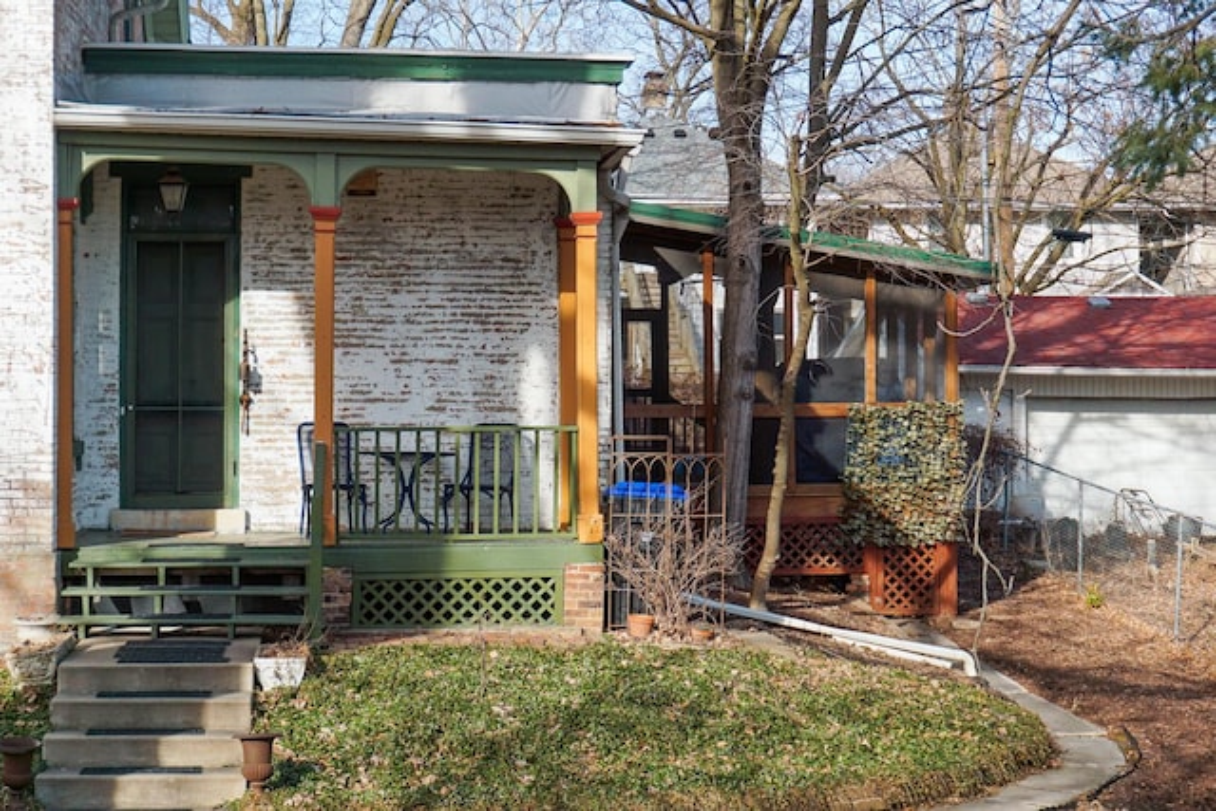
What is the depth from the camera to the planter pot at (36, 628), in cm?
1018.0
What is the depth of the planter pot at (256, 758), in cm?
820.3
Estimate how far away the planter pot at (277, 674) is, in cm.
960.2
